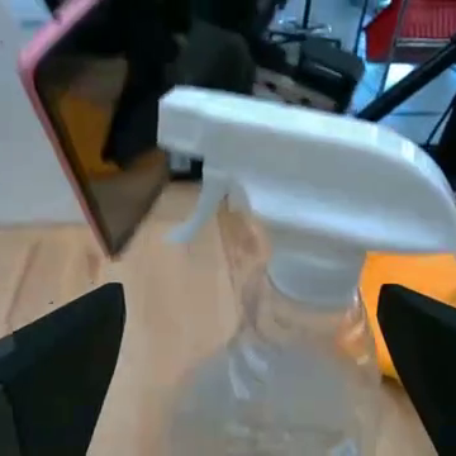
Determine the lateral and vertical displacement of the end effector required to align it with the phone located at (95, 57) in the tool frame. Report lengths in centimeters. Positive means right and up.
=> (-6.5, 6.6)
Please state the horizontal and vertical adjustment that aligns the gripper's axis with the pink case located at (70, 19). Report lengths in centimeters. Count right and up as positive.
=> (-7.1, 8.0)
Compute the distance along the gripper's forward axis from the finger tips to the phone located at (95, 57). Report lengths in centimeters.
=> 9.9
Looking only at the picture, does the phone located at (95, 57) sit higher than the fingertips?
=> yes
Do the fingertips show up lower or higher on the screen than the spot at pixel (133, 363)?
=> higher
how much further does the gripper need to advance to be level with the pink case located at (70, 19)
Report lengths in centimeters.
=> 8.8
